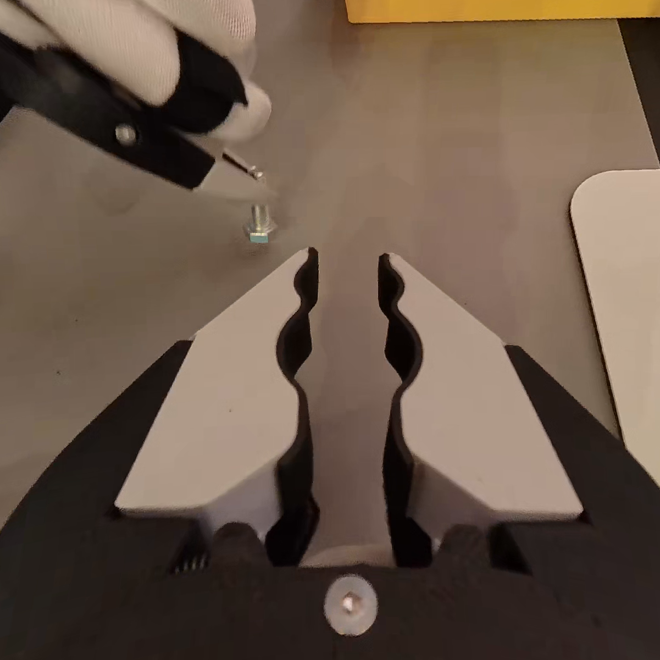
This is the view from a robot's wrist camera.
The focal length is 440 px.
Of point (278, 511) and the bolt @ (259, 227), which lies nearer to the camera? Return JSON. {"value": "point (278, 511)"}
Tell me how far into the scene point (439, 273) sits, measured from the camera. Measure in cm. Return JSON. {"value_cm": 23.5}
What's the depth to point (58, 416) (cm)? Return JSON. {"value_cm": 23.1}
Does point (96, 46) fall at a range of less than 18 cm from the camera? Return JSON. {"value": true}
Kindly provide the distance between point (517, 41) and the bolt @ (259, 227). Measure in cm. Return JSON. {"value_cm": 22.9}
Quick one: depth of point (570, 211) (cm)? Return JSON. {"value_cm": 23.5}
